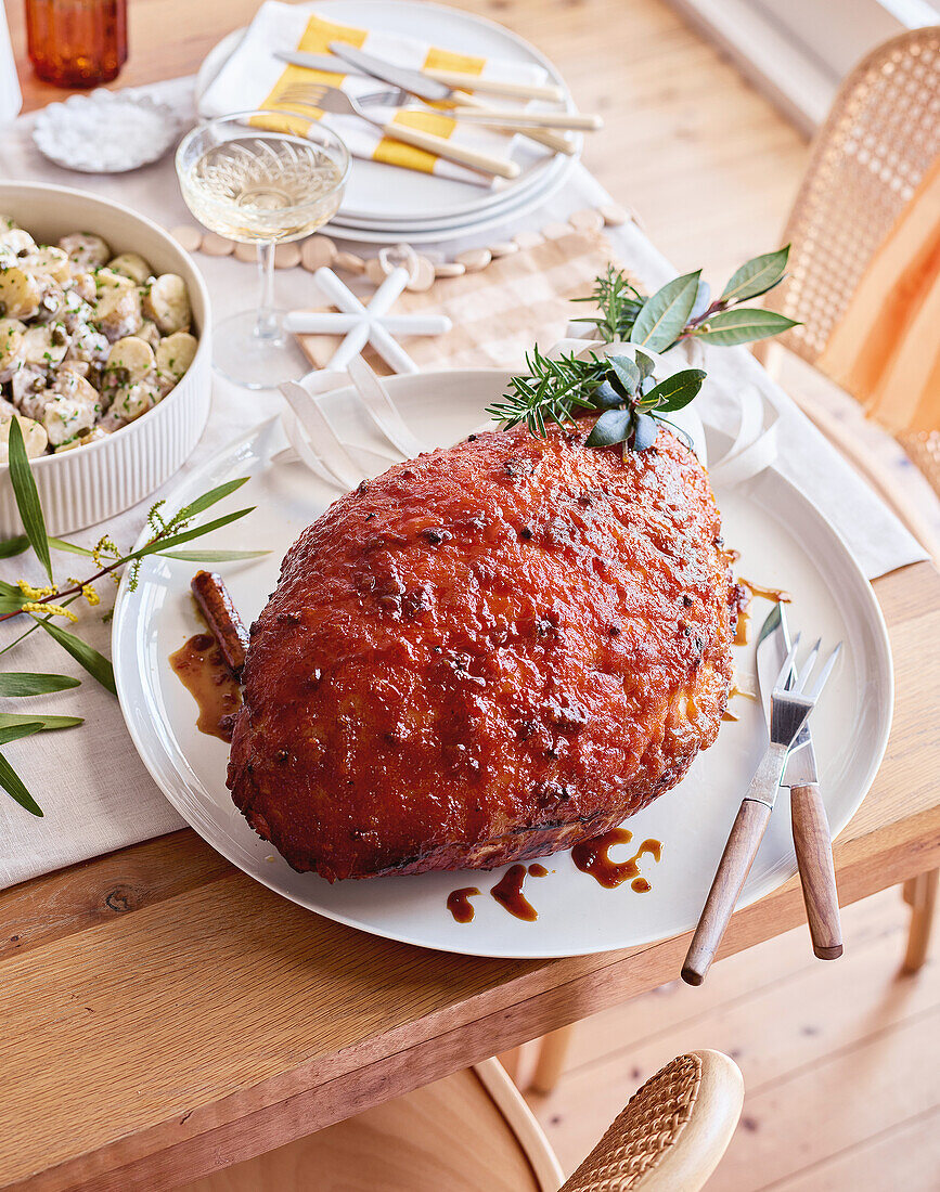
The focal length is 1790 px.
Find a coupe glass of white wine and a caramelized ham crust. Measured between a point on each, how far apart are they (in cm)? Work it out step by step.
Coupe glass of white wine: at (262, 216), depth ≈ 105.4 cm
Caramelized ham crust: at (487, 656), depth ≈ 80.5 cm
Gap across the image ≈ 28.2 cm
Depth gap = 105.4 − 80.5 = 24.9 cm
Total distance = √(gap across the image² + depth gap²) = √(28.2² + 24.9²) = 37.6 cm
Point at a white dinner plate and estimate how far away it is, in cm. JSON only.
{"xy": [674, 817], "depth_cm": 88.2}
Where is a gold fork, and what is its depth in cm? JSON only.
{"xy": [395, 131], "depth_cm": 121.9}
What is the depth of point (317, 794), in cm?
79.1
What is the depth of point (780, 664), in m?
0.946
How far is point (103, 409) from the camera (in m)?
1.001
